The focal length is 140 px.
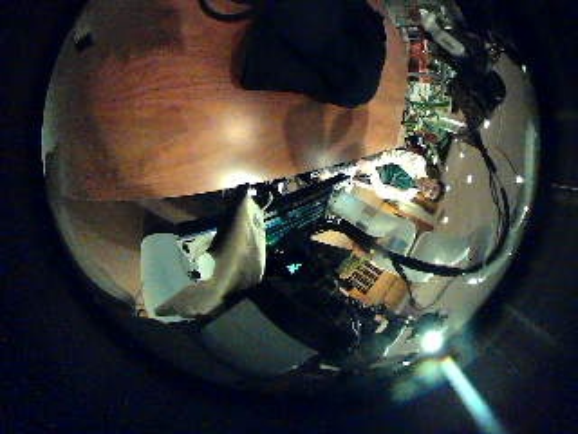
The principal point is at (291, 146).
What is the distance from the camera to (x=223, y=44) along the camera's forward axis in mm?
119

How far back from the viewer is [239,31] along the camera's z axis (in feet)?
0.403

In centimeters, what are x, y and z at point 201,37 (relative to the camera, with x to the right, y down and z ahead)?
(-9.5, -11.6, 10.1)

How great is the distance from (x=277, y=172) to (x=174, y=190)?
0.151m

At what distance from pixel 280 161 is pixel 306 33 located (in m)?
0.190

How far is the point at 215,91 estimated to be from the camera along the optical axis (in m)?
0.133

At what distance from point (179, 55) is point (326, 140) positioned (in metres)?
0.270

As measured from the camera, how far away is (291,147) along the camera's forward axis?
224mm

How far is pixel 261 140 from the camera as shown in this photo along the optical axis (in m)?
0.186

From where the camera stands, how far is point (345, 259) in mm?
337

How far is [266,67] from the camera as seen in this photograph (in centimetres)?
15.2

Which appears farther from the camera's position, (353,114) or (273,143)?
(353,114)

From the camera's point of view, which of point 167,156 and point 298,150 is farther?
point 298,150

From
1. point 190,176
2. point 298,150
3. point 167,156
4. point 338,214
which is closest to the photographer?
point 167,156

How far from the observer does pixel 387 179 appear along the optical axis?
1.073 metres

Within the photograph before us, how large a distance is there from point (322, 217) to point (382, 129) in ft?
1.389

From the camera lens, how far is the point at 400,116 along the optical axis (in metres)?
0.660

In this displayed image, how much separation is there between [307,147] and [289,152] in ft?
0.133

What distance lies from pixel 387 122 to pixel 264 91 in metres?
0.569

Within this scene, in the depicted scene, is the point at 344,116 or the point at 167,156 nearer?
the point at 167,156

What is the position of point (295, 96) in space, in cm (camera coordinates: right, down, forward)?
(0.6, -7.5, 19.9)

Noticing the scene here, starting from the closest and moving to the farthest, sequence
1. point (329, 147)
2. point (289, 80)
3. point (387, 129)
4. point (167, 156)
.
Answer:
point (167, 156) < point (289, 80) < point (329, 147) < point (387, 129)

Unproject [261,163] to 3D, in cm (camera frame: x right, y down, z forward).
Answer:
(-4.4, 2.5, 19.7)
